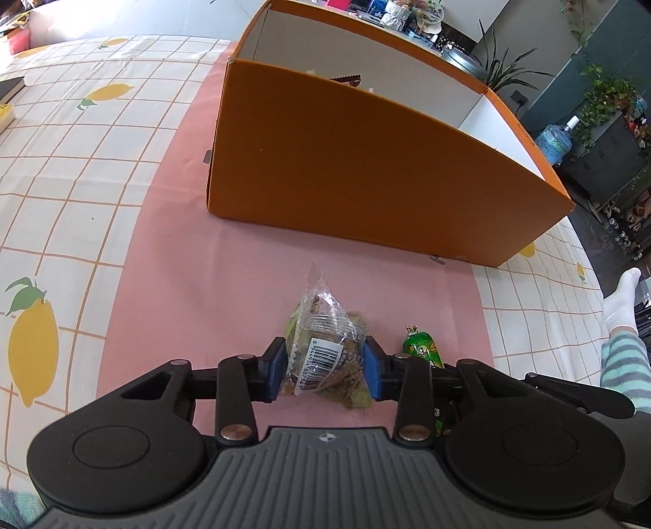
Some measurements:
Looking at the open orange box @ (366, 163) and pixel (358, 307), the camera sits closer to the open orange box @ (366, 163).
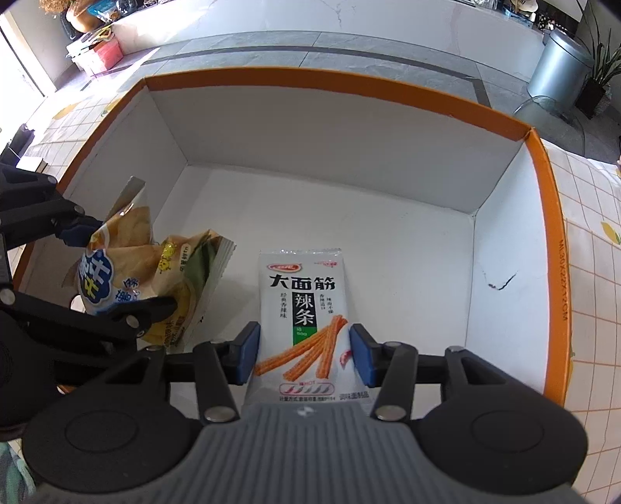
Looking at pixel (238, 251) and the box @ (543, 202), the camera sits closer to the box @ (543, 202).
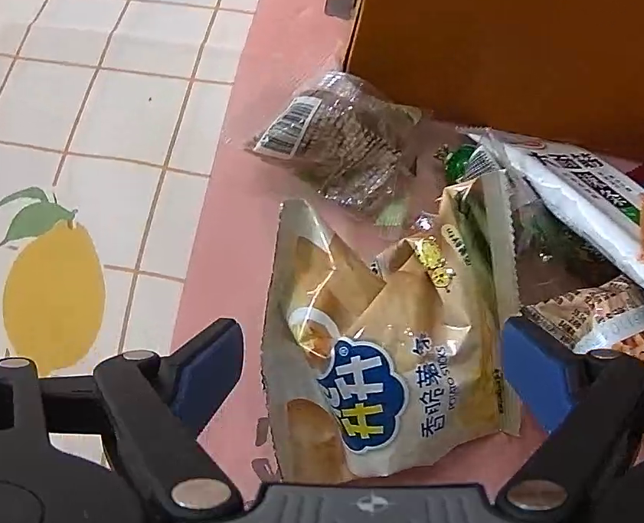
Looking at pixel (167, 348) and the yellow potato-stick bag @ (393, 348), the camera sits closer to the yellow potato-stick bag @ (393, 348).
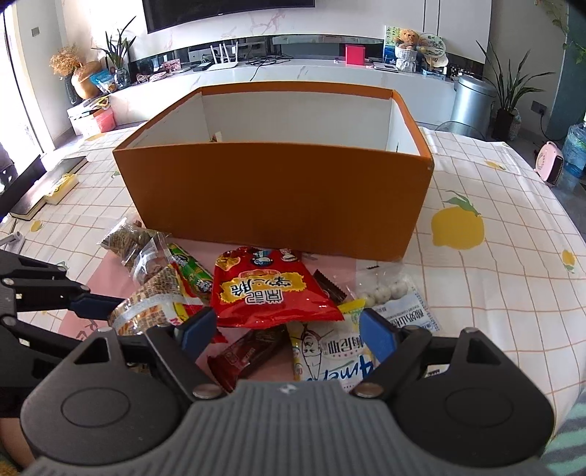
Looking at the white-and-yellow packet @ (329, 351) and the orange box @ (272, 194), the camera sits closer to the white-and-yellow packet.
